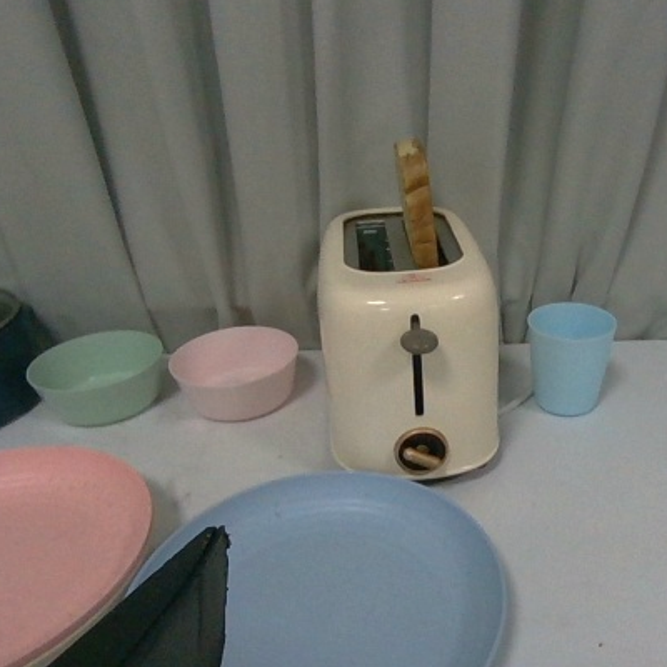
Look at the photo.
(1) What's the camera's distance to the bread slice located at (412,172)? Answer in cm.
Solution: About 47.7 cm
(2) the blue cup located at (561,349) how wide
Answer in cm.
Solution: About 6.7 cm
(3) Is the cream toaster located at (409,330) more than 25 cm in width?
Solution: No
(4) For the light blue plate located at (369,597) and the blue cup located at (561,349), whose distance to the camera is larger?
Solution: The blue cup
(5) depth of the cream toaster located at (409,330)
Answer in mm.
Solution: About 444 mm
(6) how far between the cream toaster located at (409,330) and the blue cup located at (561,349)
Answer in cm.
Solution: About 17.1 cm
